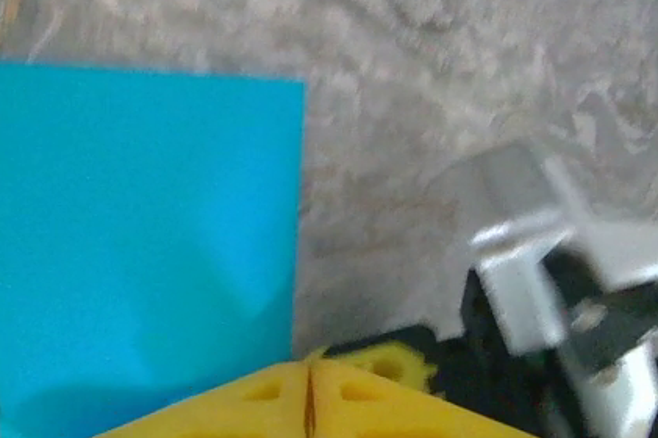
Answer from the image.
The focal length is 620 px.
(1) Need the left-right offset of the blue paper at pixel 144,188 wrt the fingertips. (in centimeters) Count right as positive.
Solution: -4.5
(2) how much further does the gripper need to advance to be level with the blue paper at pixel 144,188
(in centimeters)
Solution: 8.1
